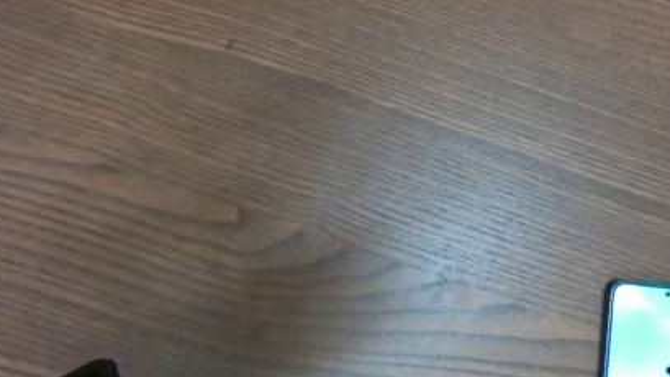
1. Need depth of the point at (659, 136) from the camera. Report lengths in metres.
0.334 meters.
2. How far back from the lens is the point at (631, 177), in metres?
I'd say 0.332 meters.
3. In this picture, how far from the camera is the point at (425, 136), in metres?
0.332 meters or so.
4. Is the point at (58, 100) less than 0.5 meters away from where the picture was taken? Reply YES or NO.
YES
